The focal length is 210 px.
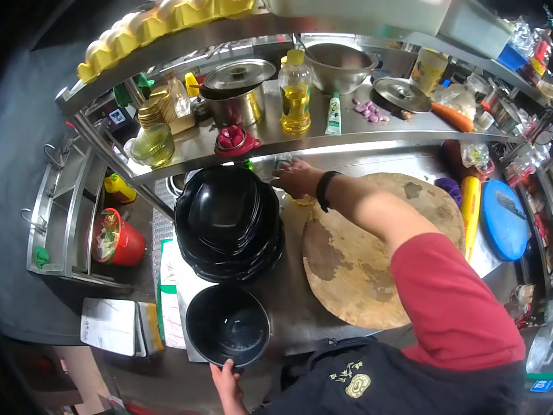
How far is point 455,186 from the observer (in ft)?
2.133

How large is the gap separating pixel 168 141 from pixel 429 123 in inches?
28.18

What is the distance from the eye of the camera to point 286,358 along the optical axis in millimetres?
525

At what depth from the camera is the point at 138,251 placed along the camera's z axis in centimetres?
143.4

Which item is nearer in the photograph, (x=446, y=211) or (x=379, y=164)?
(x=446, y=211)

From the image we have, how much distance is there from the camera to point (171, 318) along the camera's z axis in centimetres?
106.0

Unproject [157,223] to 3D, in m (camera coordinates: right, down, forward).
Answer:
(-1.064, 0.139, 1.684)

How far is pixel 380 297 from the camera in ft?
1.372

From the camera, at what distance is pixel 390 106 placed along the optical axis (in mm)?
482

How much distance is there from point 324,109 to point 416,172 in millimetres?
532

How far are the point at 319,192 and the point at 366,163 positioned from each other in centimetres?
48.8

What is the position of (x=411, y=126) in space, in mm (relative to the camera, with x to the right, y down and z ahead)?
(376, -232, 481)

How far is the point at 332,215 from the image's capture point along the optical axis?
1.719ft

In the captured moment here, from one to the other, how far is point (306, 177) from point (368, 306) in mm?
327

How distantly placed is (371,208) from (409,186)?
36.0 centimetres

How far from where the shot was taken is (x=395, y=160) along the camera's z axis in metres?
0.791

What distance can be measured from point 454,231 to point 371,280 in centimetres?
31.1

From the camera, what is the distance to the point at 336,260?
0.471 m

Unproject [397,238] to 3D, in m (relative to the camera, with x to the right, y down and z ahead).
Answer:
(0.156, 0.040, 0.240)
